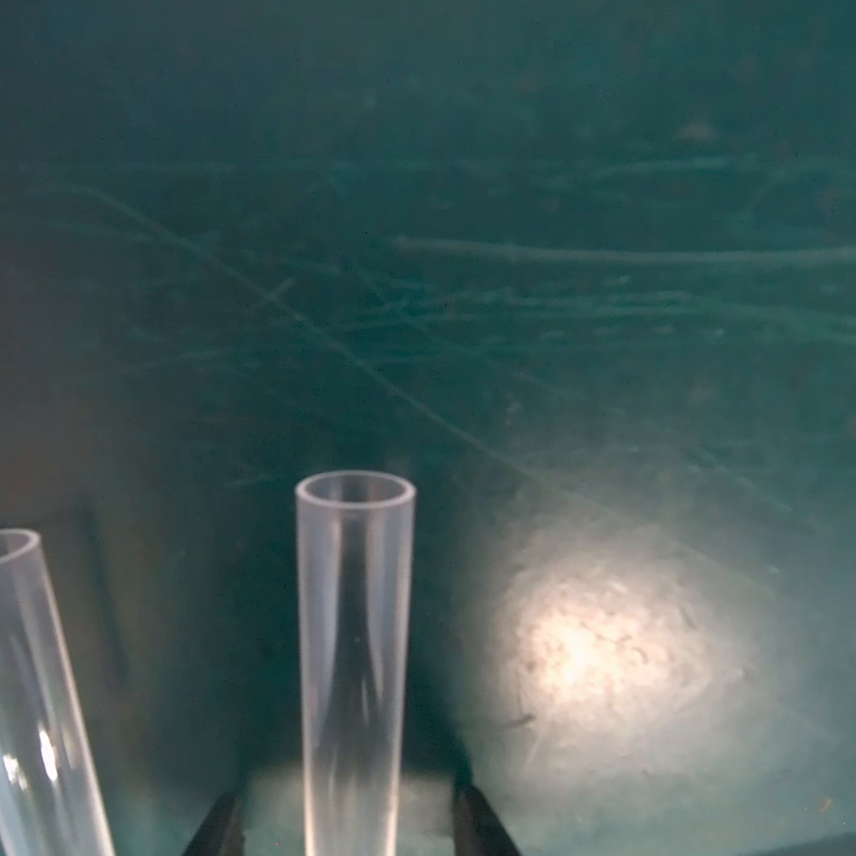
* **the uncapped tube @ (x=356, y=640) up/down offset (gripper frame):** 3.3 cm up
